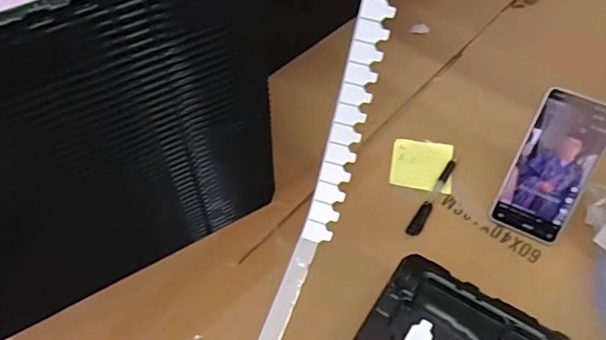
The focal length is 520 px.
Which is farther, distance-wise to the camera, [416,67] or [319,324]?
[416,67]

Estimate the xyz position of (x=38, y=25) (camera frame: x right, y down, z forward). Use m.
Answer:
(-0.165, -0.090, 0.325)

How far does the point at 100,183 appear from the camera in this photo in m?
0.595

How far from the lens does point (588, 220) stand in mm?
605

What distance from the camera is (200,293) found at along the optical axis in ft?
1.793

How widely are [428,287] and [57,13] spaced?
36.6cm

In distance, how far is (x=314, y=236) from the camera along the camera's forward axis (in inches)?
19.77

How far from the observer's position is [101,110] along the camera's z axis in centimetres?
53.1

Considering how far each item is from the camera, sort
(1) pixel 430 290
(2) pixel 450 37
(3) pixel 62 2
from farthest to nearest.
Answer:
1. (2) pixel 450 37
2. (1) pixel 430 290
3. (3) pixel 62 2

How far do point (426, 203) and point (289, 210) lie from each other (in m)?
0.163

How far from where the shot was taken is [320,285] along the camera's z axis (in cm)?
54.6

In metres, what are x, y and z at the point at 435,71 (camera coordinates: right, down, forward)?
(0.193, -0.144, 0.758)

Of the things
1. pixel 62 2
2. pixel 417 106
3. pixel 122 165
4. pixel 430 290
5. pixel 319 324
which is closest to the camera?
pixel 62 2

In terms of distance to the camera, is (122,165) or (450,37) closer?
(122,165)

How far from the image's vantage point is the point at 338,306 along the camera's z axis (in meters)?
0.548

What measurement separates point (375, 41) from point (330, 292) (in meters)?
0.261

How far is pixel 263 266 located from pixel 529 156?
1.044ft

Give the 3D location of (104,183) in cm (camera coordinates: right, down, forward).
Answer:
(-22.8, 1.5, 59.7)

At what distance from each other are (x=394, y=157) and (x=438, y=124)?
0.095 metres

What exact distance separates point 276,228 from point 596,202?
37.3 cm

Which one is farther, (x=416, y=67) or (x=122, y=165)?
(x=416, y=67)

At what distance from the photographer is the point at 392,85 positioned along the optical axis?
2.387 ft

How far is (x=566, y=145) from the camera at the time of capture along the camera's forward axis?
55.7 centimetres
